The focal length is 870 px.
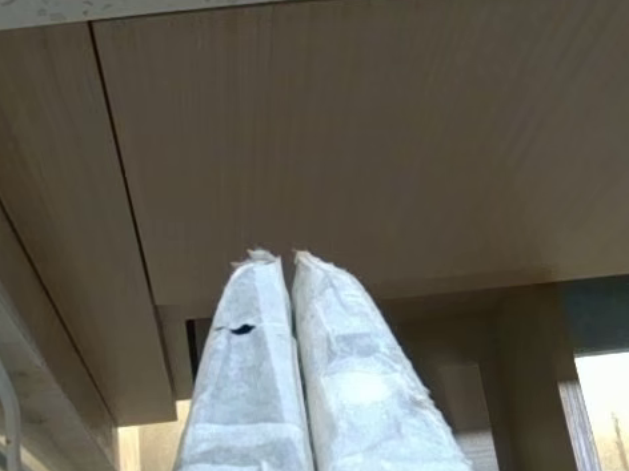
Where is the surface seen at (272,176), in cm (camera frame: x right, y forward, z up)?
(-2.0, 39.5, 2.6)

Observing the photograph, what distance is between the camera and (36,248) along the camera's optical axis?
427 millimetres

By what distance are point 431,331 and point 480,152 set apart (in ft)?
1.31

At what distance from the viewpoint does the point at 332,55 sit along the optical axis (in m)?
0.32

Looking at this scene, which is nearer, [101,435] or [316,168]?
[316,168]

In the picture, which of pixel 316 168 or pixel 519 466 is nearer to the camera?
pixel 316 168

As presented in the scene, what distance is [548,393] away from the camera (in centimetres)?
66.9

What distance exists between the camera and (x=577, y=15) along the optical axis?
32.0 cm

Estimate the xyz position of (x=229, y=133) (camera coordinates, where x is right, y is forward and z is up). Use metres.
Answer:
(-0.036, 0.357, 0.041)

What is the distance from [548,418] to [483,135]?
353 millimetres

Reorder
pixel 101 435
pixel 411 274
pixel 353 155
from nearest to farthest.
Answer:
pixel 353 155 → pixel 411 274 → pixel 101 435

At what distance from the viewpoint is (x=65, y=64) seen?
0.985ft

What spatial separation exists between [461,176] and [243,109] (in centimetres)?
12.8

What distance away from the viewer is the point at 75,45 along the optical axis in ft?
0.96

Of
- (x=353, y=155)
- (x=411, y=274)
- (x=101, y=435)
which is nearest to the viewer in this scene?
(x=353, y=155)

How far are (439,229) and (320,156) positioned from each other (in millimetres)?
118

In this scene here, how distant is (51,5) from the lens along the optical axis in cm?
23.7

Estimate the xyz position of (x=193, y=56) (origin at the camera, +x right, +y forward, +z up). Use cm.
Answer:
(-4.3, 30.8, 6.2)

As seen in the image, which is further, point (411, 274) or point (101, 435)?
point (101, 435)

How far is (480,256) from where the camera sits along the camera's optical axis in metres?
0.53

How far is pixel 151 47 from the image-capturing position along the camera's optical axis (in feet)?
0.98

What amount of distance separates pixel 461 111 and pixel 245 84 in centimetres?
9.4

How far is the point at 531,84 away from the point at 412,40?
0.213 ft
